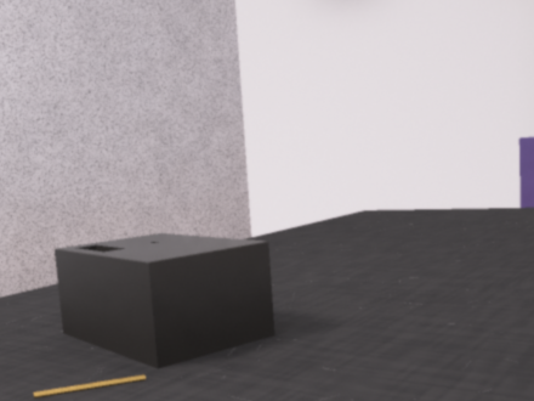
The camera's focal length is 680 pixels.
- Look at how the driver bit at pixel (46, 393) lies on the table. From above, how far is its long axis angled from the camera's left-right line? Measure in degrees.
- Around 20°
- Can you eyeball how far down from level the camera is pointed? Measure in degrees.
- Around 4°
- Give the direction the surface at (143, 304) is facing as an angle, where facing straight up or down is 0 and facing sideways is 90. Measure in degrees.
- Around 90°
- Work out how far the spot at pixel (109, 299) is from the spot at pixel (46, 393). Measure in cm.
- Around 8.2 centimeters
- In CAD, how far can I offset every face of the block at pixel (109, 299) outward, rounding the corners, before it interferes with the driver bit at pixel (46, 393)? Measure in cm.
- Around 1.7 centimeters
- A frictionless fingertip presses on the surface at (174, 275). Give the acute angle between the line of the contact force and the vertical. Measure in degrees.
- Around 90°
